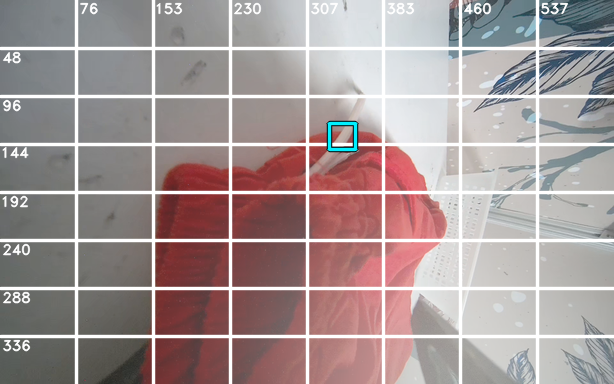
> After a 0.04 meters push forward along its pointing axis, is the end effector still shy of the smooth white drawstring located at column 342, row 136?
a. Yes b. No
a. Yes
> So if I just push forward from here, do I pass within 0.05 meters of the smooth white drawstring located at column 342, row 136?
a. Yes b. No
b. No
